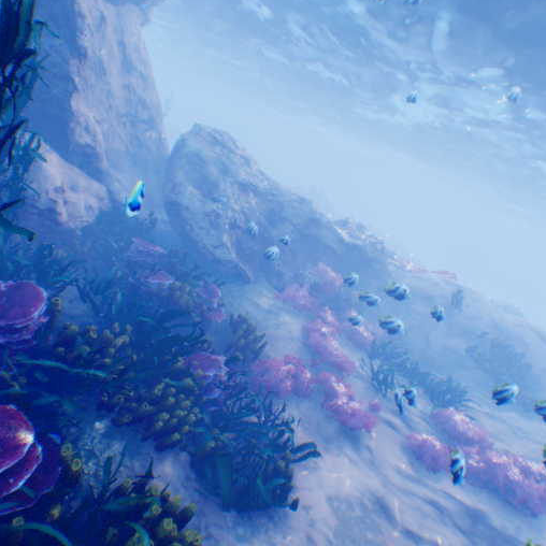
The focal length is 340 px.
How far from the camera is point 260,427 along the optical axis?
7.47m

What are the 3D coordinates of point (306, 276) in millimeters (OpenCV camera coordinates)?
(1352, 99, 13424)

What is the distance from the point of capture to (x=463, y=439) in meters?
10.1

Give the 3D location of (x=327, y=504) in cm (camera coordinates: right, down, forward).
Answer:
(104, 428, 675)

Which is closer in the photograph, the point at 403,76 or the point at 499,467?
the point at 499,467

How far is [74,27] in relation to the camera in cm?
837

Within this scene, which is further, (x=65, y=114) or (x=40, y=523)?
(x=65, y=114)

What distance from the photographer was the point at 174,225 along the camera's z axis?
13184 millimetres

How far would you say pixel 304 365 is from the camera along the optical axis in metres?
9.97

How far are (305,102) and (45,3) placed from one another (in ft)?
108

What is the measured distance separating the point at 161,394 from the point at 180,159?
396 inches

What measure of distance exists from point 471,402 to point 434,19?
1480 centimetres

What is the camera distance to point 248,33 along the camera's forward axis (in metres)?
23.1

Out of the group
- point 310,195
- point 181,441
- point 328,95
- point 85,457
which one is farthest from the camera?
point 310,195

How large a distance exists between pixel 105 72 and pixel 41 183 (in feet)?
19.4

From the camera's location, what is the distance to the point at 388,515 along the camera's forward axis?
23.0ft

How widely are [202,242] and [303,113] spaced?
3827cm

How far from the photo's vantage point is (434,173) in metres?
45.7

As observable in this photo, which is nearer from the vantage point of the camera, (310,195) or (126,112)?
(126,112)

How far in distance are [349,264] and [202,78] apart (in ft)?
163

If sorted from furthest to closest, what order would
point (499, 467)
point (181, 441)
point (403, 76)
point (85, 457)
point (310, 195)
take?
point (310, 195) → point (403, 76) → point (499, 467) → point (181, 441) → point (85, 457)

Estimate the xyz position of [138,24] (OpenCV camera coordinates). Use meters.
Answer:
(-5.63, -10.45, 13.90)

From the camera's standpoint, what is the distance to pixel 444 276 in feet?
59.4
